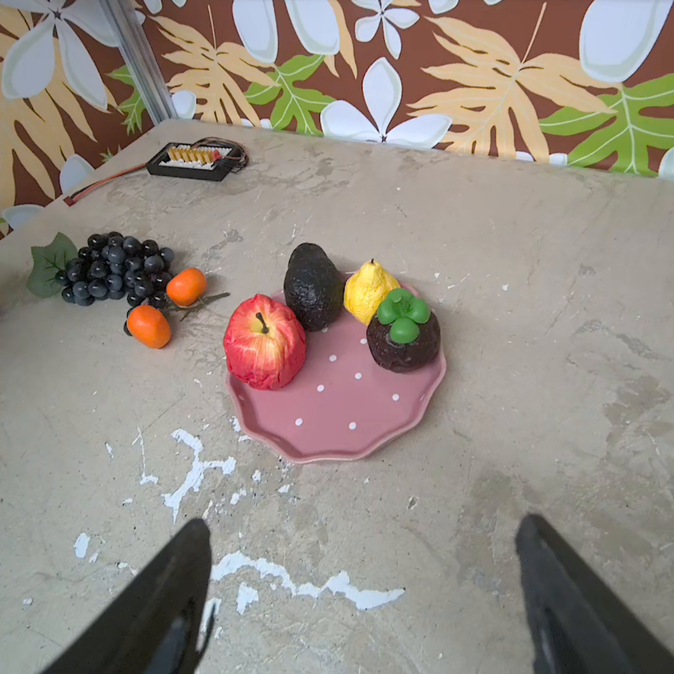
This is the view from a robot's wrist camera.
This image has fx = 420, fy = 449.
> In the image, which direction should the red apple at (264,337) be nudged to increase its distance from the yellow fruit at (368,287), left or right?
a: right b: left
b
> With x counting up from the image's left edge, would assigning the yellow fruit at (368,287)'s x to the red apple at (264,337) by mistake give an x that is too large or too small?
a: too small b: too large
b
